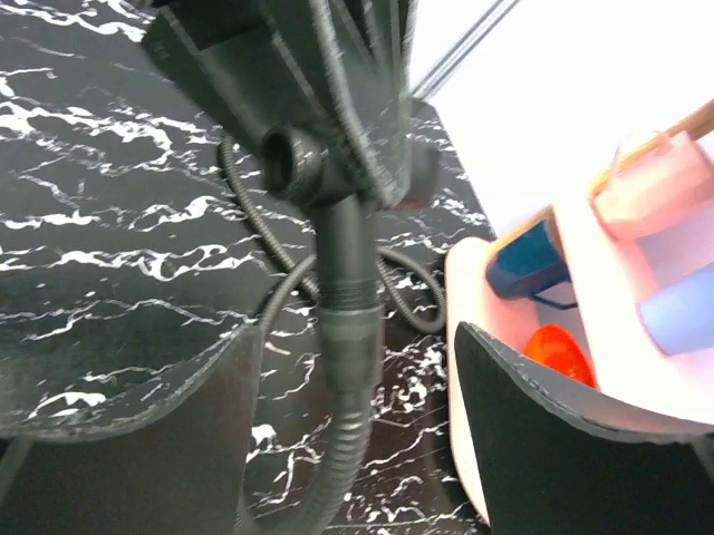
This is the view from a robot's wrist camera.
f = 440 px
If I wanted my jaws lined up with the hose @ x=348, y=431, how far would I slide sideways? (Unit: inches) Answer in JSON. Use signs: + is right. -> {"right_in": -0.1}
